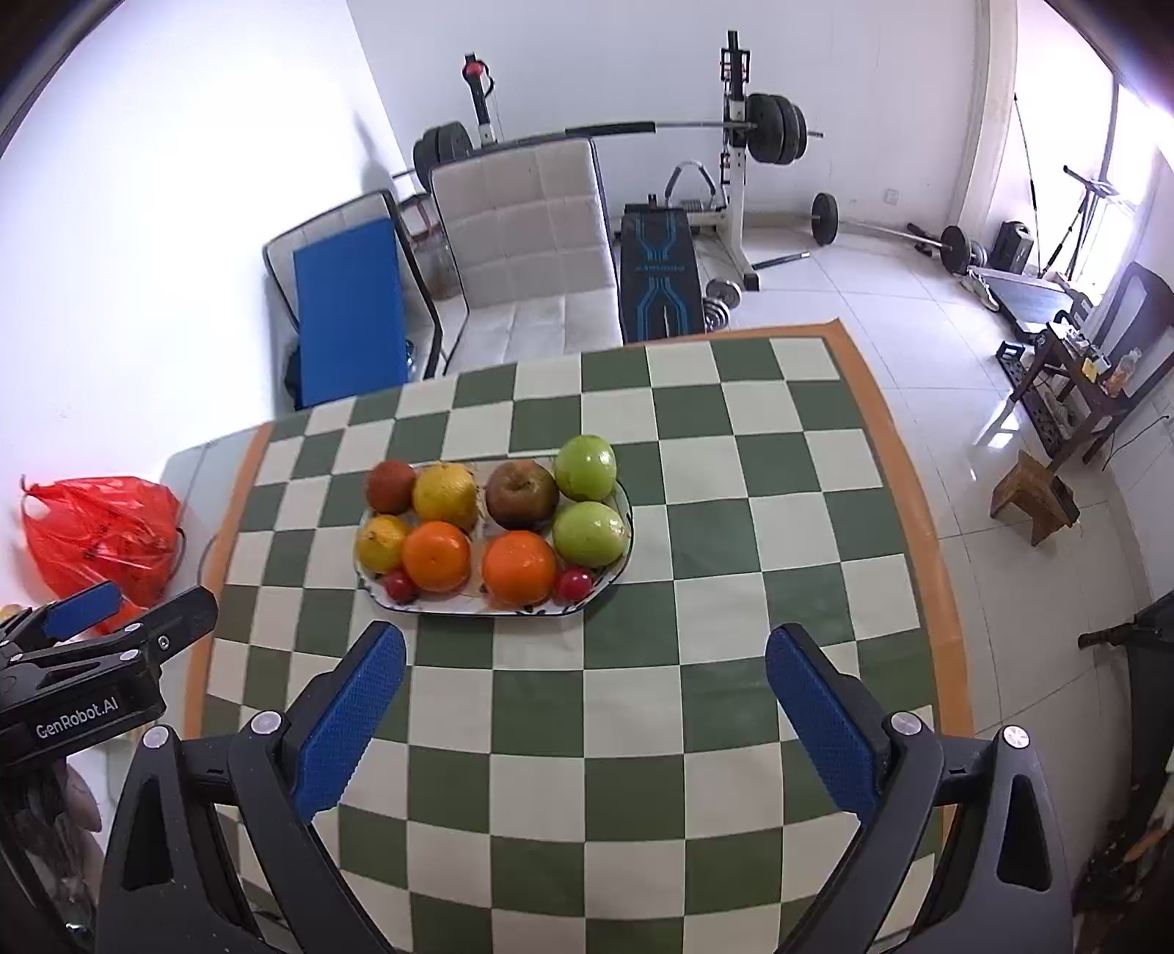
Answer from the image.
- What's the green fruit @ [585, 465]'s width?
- around 52mm
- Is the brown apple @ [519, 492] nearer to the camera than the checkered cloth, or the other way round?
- the checkered cloth
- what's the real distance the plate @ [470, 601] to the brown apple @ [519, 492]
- around 107mm
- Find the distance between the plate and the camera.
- around 385mm
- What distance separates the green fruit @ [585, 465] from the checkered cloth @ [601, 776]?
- around 256mm
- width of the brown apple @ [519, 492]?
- around 63mm
